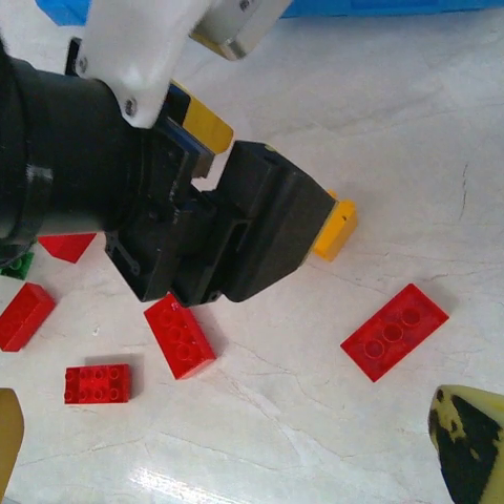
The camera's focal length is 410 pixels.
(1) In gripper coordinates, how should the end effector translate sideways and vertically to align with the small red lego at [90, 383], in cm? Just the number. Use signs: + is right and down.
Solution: -11, 18
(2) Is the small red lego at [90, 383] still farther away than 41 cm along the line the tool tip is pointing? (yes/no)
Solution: No.
